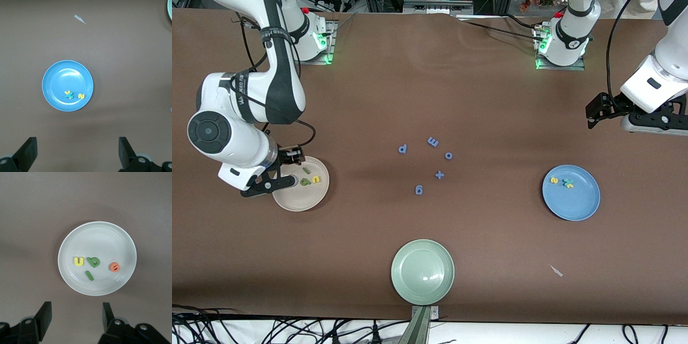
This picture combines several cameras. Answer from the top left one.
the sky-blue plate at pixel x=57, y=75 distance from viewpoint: 548mm.
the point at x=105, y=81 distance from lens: 553mm.
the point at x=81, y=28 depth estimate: 544mm.
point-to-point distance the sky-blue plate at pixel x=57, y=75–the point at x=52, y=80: 28mm.
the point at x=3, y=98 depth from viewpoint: 563mm.
